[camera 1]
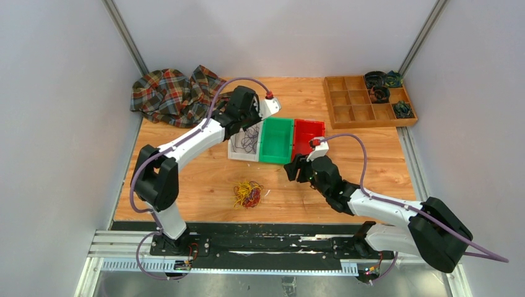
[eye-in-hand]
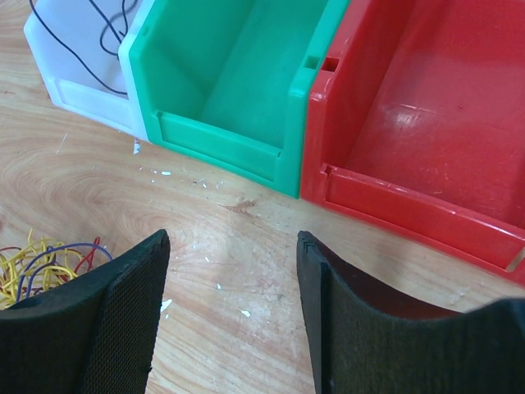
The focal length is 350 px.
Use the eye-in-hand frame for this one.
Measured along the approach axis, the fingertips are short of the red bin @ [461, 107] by 9.3 cm.
